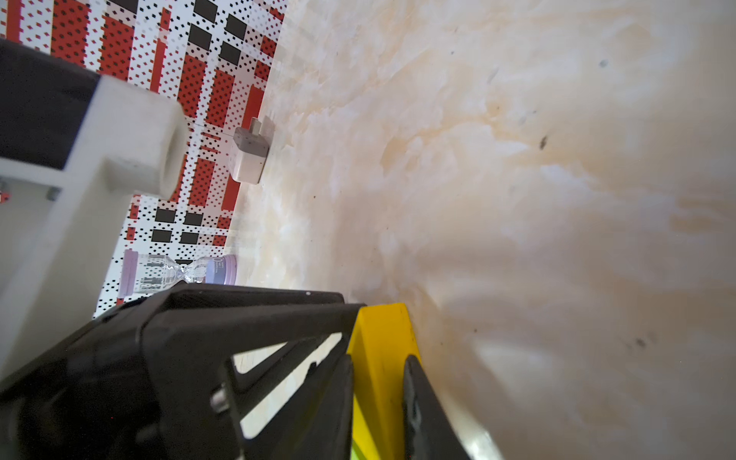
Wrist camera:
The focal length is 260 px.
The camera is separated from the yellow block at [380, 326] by 10 cm.
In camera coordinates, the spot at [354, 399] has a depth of 9 cm.
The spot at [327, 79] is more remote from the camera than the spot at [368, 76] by 4 cm.
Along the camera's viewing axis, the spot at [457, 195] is 11 cm out.
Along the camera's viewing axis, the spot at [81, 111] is 8 cm out.
